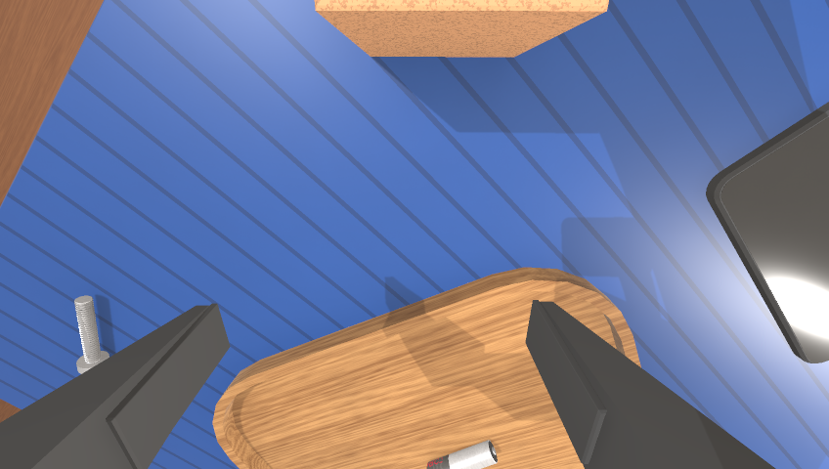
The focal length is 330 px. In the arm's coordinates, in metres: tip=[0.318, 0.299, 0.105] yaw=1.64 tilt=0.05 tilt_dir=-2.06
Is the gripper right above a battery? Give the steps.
Battery: at (467, 457)
Going straight down, the gripper lands at: (398, 224)
Offset right in the picture ≈ 0.046 m
Offset up in the picture ≈ -0.169 m
Picture right, in the arm's axes = (cos(yaw), sin(yaw)) = (cos(1.64), sin(1.64)) = (-0.069, 0.998)
Picture up, in the arm's axes = (-sin(yaw), cos(yaw)) = (-0.998, -0.069)
Move = offset right × picture right + offset up × picture up = 0.046 × (-0.069, 0.998) + (-0.169) × (-0.998, -0.069) = (0.165, 0.058) m
Goal = tip + move = (0.318, 0.299) + (0.165, 0.058) = (0.483, 0.357) m
Distance to move = √(0.165² + 0.058²) = 0.175 m
Lined up (within 0.02 m)? 0.175 ≥ 0.02, so no
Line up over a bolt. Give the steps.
Bolt: at (88, 335)
Going straight down, the gripper lands at: (398, 224)
Offset right in the picture ≈ -0.192 m
Offset up in the picture ≈ -0.071 m
Picture right, in the arm's axes = (cos(yaw), sin(yaw)) = (cos(1.64), sin(1.64)) = (-0.069, 0.998)
Picture up, in the arm's axes = (-sin(yaw), cos(yaw)) = (-0.998, -0.069)
Move = offset right × picture right + offset up × picture up = -0.192 × (-0.069, 0.998) + (-0.071) × (-0.998, -0.069) = (0.084, -0.187) m
Goal = tip + move = (0.318, 0.299) + (0.084, -0.187) = (0.402, 0.112) m
Distance to move = √(0.084² + (-0.187)²) = 0.205 m
Lined up already (within 0.02 m)? 0.205 ≥ 0.02, so no
